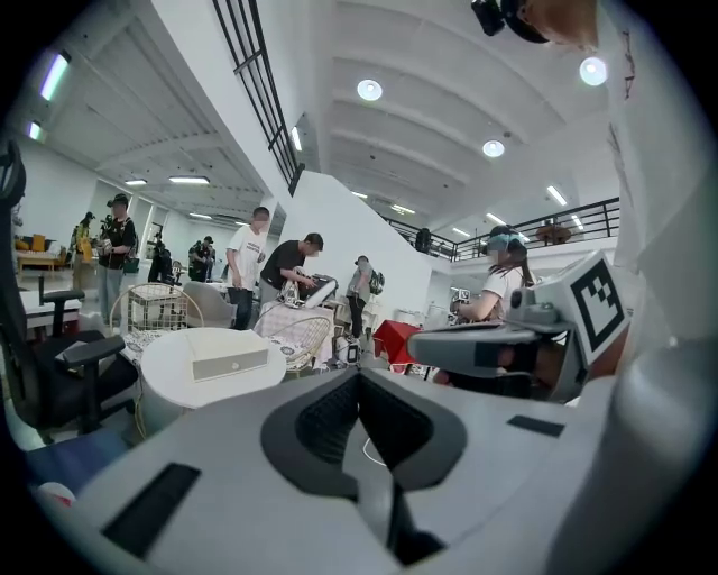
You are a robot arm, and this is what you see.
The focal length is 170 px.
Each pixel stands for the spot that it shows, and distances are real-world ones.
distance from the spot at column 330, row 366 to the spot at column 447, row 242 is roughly 6.25 meters
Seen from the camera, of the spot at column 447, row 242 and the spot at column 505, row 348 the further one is the spot at column 447, row 242.
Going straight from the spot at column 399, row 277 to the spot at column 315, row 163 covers 4.89 meters.
